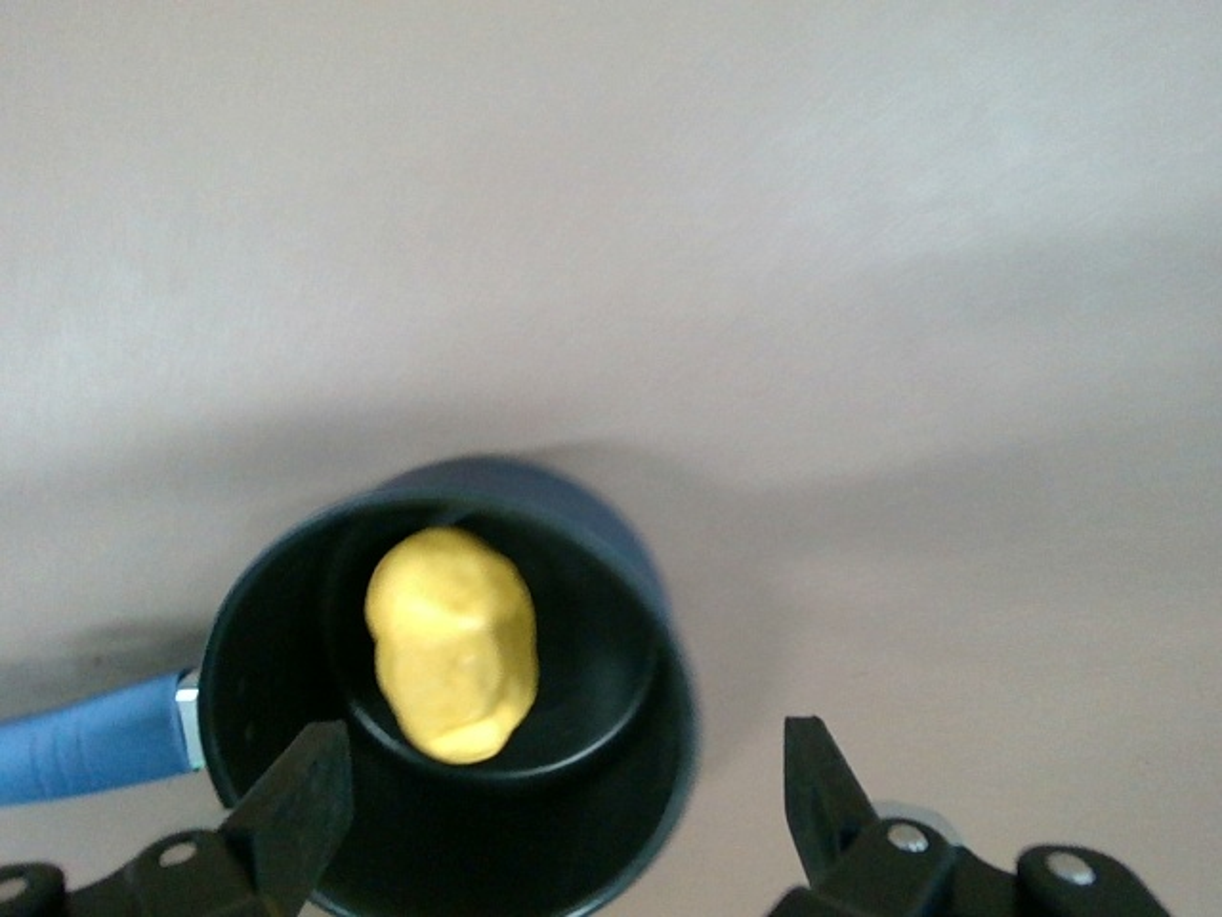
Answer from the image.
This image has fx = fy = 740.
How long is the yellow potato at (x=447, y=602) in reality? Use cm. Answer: 9.2 centimetres
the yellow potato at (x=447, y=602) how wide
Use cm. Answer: 6.2 centimetres
